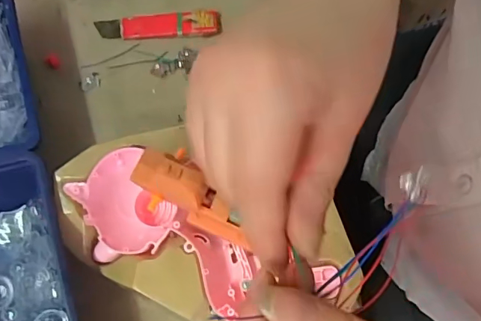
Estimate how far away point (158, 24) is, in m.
0.376
